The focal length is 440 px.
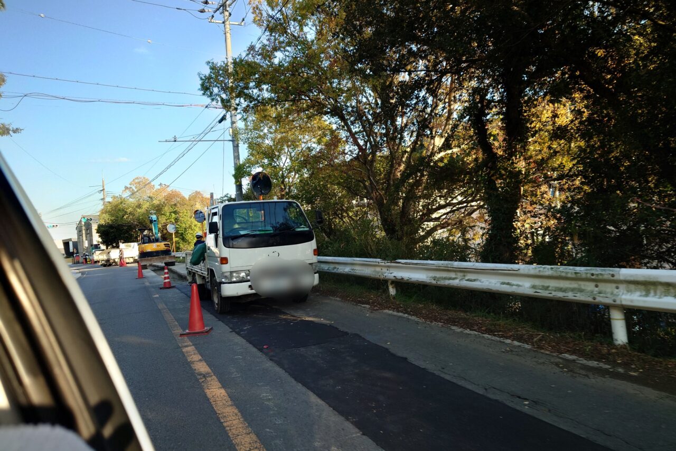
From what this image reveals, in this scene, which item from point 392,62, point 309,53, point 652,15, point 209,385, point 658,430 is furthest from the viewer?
point 309,53

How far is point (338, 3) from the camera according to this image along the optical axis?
9.99m

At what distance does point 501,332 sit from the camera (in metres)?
5.92

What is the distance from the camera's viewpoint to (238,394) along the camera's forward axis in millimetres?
4449

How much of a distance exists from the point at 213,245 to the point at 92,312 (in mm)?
7950

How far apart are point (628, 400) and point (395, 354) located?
95.5 inches

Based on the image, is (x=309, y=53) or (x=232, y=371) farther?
(x=309, y=53)

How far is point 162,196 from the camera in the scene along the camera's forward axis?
68125 millimetres

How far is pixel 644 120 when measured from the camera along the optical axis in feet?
19.9

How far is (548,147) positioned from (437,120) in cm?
346

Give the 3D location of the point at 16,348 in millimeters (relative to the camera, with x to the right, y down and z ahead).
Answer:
(-810, 308, 1102)

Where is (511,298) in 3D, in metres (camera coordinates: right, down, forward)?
(2.74, 1.15, 6.90)

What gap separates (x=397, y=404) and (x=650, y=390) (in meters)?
2.21

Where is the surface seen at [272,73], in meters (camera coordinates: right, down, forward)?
(-1.74, -4.01, 11.58)

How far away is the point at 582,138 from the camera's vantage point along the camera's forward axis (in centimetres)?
736

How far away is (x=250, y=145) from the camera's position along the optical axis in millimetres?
21688

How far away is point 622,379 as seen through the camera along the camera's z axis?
4125mm

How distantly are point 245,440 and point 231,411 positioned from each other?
62 centimetres

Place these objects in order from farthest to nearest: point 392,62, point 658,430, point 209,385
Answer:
point 392,62, point 209,385, point 658,430

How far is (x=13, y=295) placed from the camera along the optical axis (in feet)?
3.59

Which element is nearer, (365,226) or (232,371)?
(232,371)

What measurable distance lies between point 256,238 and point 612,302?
5.78 meters

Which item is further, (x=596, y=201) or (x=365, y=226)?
(x=365, y=226)
